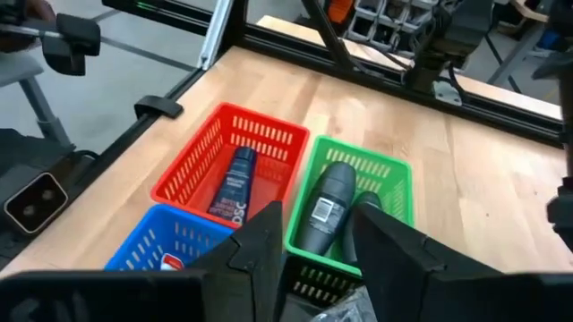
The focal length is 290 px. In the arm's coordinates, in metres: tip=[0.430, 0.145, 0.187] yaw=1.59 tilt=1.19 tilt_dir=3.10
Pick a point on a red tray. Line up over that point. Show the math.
Red tray: pixel (235, 128)
Spot straight below the gripper: below the picture
Offset right in the picture ≈ -0.057 m
Offset up in the picture ≈ 0.223 m
Picture right, in the arm's axes = (cos(yaw), sin(yaw)) = (cos(1.59), sin(1.59)) = (-0.019, 1.000)
Picture up, in the arm's axes = (-sin(yaw), cos(yaw)) = (-1.000, -0.019)
Move = offset right · picture right + offset up · picture up = -0.057 · (-0.019, 1.000) + 0.223 · (-1.000, -0.019) = (-0.222, -0.061) m
Goal = tip + move = (0.430, 0.145) + (-0.222, -0.061) = (0.208, 0.084) m
Distance to move = √((-0.222)² + (-0.061)²) = 0.230 m
Lined up before moving (within 0.02 m)? 0.230 ≥ 0.02, so no
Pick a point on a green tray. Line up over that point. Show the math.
Green tray: pixel (382, 173)
Spot straight below the gripper: below the picture
Offset right in the picture ≈ 0.122 m
Offset up in the picture ≈ 0.174 m
Picture right, in the arm's axes = (cos(yaw), sin(yaw)) = (cos(1.59), sin(1.59)) = (-0.019, 1.000)
Picture up, in the arm's axes = (-sin(yaw), cos(yaw)) = (-1.000, -0.019)
Move = offset right · picture right + offset up · picture up = 0.122 · (-0.019, 1.000) + 0.174 · (-1.000, -0.019) = (-0.176, 0.119) m
Goal = tip + move = (0.430, 0.145) + (-0.176, 0.119) = (0.254, 0.264) m
Distance to move = √((-0.176)² + 0.119²) = 0.212 m
Lined up before moving (within 0.02 m)? 0.212 ≥ 0.02, so no
